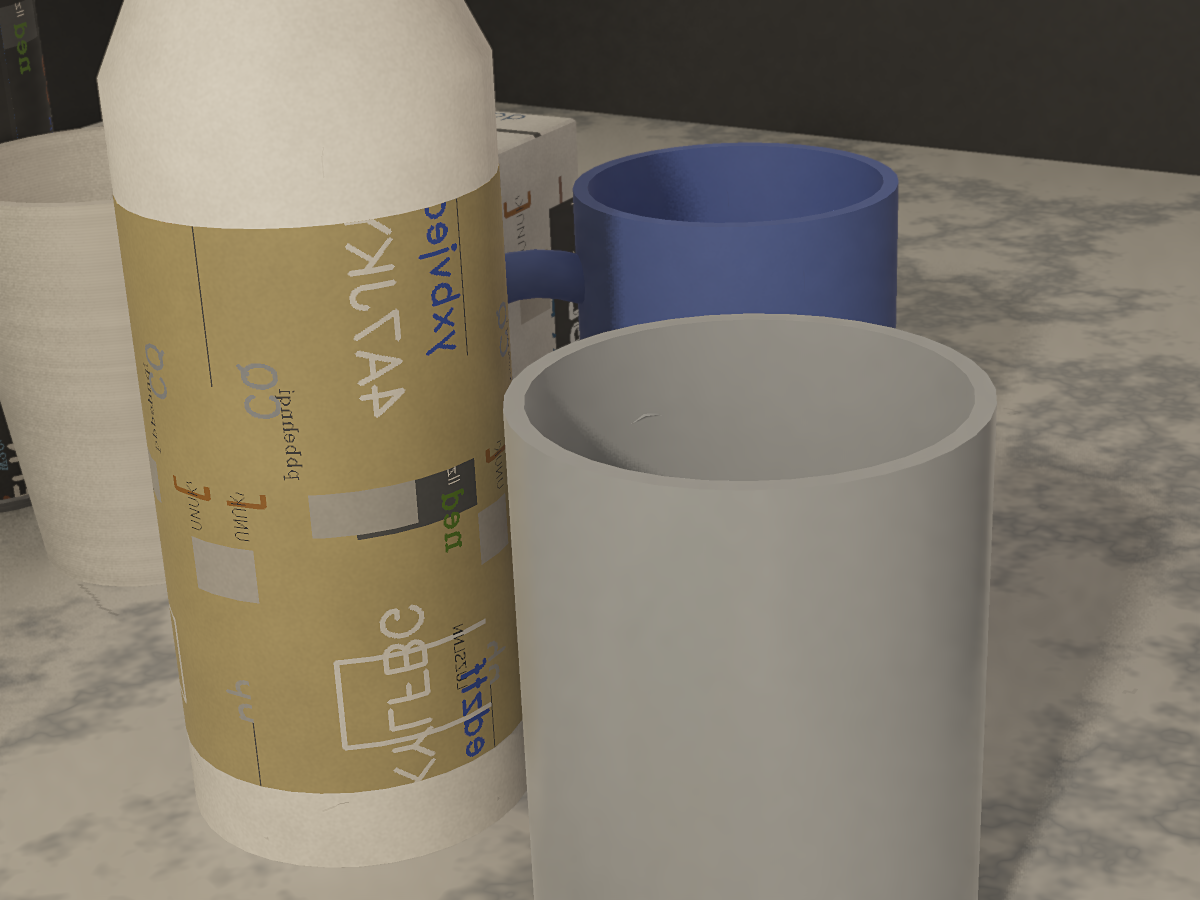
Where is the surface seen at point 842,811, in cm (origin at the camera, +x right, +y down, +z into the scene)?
(3.3, 5.0, 27.3)

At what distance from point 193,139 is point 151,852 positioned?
13.1cm

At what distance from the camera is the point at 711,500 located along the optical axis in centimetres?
25.4

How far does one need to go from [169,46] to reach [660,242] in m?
0.114

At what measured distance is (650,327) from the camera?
31.3 centimetres

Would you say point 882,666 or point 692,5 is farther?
point 692,5

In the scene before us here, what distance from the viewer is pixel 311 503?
0.318 metres

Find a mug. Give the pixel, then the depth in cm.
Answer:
(752, 610), 25.9 cm

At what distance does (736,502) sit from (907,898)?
7.0 cm

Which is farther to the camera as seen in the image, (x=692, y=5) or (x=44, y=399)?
(x=692, y=5)

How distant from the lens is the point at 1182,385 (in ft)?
1.775

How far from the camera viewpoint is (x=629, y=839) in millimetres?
279

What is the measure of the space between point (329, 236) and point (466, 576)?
0.215ft

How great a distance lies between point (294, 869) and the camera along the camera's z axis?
1.130 feet

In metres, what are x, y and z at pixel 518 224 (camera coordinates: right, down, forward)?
(-0.022, -0.060, 0.526)

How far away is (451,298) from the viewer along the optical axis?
12.47 inches

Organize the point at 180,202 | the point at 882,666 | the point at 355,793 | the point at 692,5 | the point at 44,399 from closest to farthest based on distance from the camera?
the point at 882,666, the point at 180,202, the point at 355,793, the point at 44,399, the point at 692,5

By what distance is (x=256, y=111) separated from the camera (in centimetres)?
29.4
